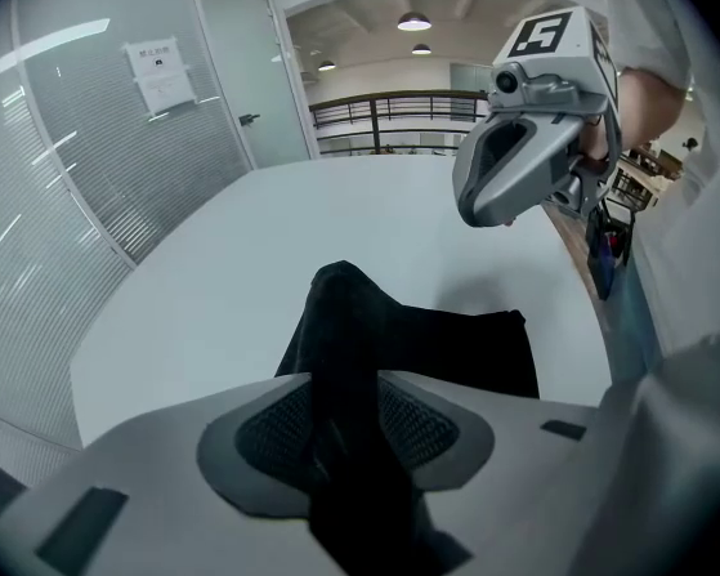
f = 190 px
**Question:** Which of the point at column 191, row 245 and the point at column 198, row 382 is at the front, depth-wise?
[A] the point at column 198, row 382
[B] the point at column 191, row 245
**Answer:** A

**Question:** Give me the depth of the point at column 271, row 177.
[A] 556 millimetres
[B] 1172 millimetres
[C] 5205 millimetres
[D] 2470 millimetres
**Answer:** A

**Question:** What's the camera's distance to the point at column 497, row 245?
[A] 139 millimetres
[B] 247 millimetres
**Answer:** B

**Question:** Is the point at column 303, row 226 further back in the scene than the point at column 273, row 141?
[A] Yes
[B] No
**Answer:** B

